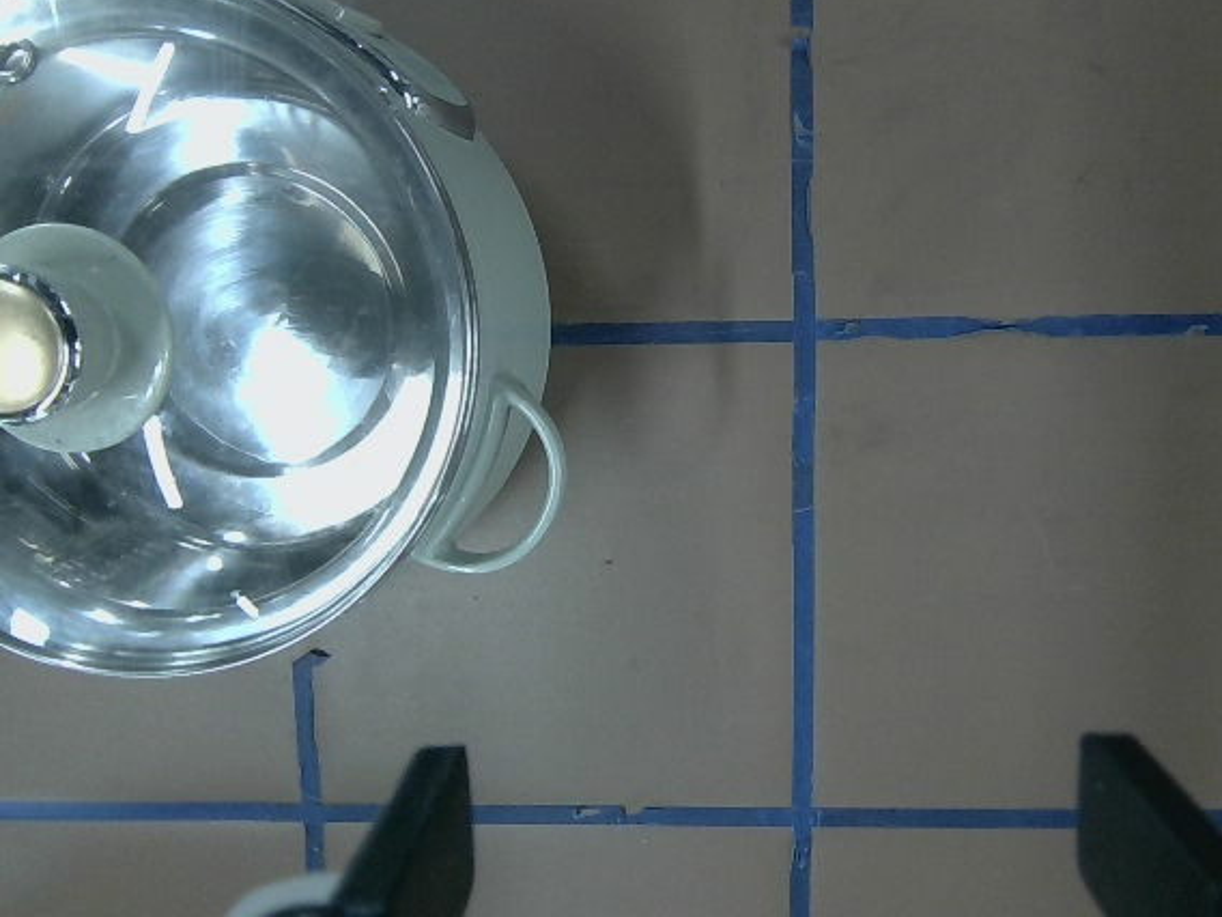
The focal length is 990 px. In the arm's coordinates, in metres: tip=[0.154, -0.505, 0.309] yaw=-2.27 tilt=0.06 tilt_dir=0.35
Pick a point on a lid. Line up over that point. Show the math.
Lid: at (183, 119)
Spot straight below the gripper: (755, 482)
Gap right in the image ≈ -0.221 m
Gap up in the image ≈ 0.155 m
Image right, in the arm's axes = (cos(yaw), sin(yaw)) = (cos(-2.27), sin(-2.27)) = (-0.644, -0.765)
Image up, in the arm's axes = (-sin(yaw), cos(yaw)) = (0.765, -0.644)
Move = gap right × image right + gap up × image up = -0.221 × (-0.644, -0.765) + 0.155 × (0.765, -0.644) = (0.261, 0.069) m
Target = tip + move = (0.154, -0.505) + (0.261, 0.069) = (0.415, -0.436) m
Distance to move = √(0.261² + 0.069²) = 0.270 m
Lined up already (within 0.02 m)? 0.270 ≥ 0.02, so no
